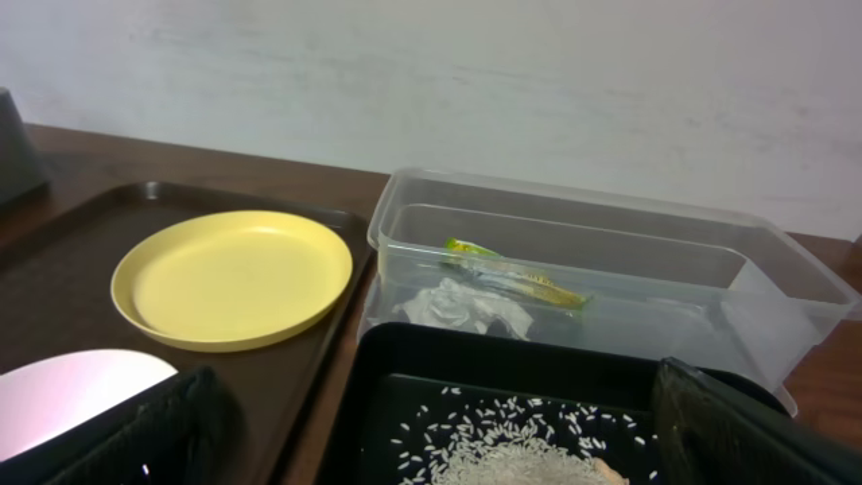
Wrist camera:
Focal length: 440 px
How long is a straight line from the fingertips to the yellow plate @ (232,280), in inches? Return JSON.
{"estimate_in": 12.7}
